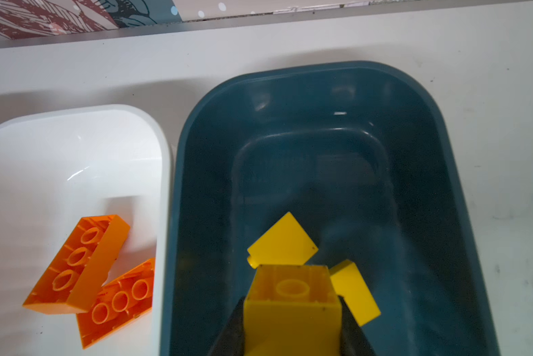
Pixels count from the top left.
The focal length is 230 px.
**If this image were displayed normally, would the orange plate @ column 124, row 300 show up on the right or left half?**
Left.

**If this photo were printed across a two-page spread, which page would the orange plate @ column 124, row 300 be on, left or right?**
Left.

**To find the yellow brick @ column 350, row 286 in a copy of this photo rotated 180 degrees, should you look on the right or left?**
Left.

